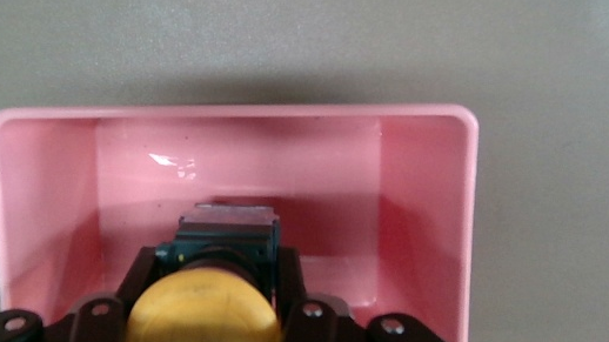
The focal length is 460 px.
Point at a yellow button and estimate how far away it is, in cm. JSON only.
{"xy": [202, 332], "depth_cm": 10.7}
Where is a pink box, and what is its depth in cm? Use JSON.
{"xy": [369, 185], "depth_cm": 20.7}
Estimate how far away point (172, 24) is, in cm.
20.1
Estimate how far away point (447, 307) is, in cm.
15.1
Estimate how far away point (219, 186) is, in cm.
20.7
